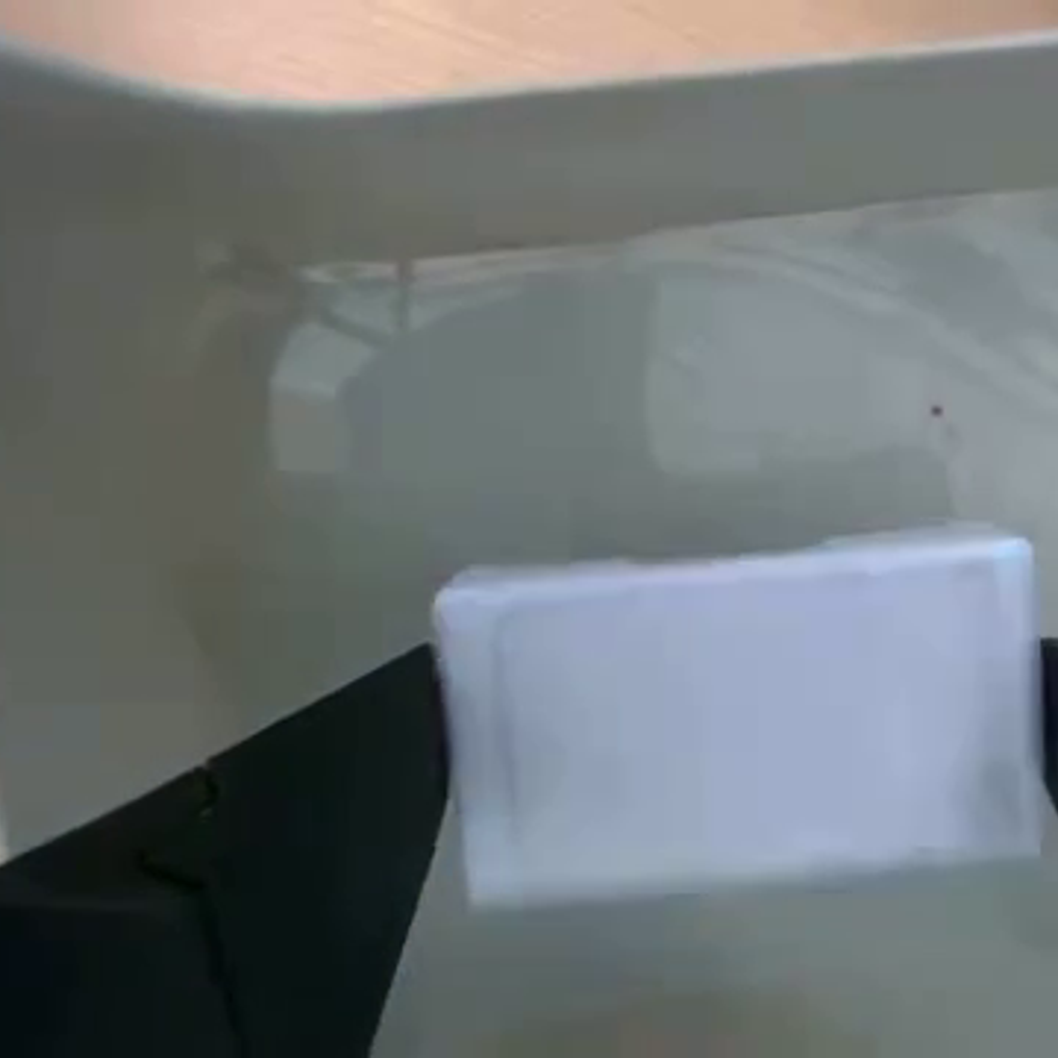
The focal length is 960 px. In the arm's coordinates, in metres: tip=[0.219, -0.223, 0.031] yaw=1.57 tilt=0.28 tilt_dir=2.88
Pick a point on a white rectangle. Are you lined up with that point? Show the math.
White rectangle: pixel (739, 715)
Spot straight below the gripper: (752, 688)
Gap right in the image ≈ -0.003 m
Gap up in the image ≈ 0.000 m
Image right, in the arm's axes = (cos(yaw), sin(yaw)) = (cos(1.57), sin(1.57)) = (0.001, 1.000)
Image up, in the arm's axes = (-sin(yaw), cos(yaw)) = (-1.000, 0.001)
Move = gap right · image right + gap up · image up = -0.003 · (0.001, 1.000) + 0.000 · (-1.000, 0.001) = (0.000, -0.003) m
Goal = tip + move = (0.219, -0.223) + (0.000, -0.003) = (0.219, -0.226) m
Length of the move = √(0.000² + (-0.003)²) = 0.003 m
Lined up (within 0.02 m)? 0.003 < 0.02, so yes
